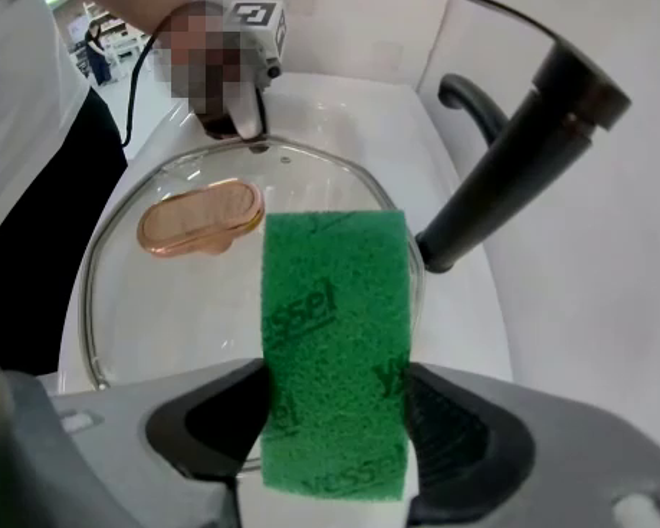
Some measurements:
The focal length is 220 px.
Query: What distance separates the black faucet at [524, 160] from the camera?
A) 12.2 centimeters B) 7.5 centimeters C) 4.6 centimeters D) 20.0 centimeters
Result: B
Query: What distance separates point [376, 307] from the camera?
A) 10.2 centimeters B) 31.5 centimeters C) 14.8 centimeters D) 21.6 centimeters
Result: A
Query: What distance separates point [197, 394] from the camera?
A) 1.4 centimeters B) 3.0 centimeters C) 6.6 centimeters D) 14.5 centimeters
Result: C
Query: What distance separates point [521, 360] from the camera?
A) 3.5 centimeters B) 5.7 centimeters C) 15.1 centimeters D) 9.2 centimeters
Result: C
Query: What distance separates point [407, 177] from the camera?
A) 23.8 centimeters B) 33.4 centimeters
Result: A
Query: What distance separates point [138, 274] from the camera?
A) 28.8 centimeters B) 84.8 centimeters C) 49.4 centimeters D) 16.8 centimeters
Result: D
